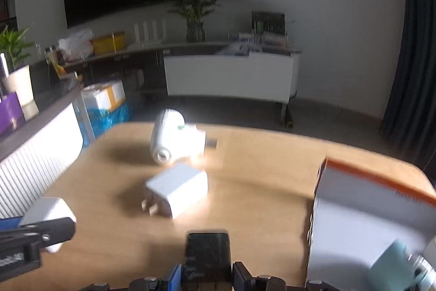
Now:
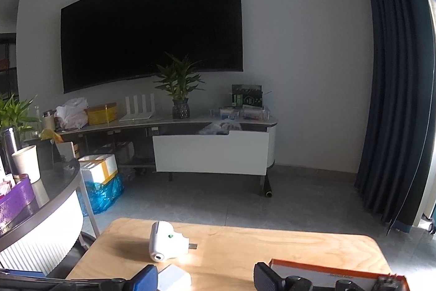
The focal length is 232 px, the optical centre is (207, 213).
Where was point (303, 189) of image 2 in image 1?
[326, 125]
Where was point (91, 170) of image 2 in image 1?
[96, 97]
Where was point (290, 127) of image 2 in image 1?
[315, 59]
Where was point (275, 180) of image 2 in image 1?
[296, 113]
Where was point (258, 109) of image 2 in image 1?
[280, 36]
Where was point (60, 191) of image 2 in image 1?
[52, 102]
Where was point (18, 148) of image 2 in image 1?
[10, 72]
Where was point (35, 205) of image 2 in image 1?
[22, 122]
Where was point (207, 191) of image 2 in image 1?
[223, 118]
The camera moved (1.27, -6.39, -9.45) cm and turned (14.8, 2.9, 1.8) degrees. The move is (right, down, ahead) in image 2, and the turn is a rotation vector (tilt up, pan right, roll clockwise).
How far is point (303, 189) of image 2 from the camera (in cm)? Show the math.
Match in image 1: (326, 125)
Lens distortion: too large to triangulate
Estimated depth ≈ 134.1 cm
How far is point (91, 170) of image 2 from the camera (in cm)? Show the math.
Match in image 1: (96, 97)
Lens distortion: too large to triangulate
Estimated depth ≈ 104.4 cm
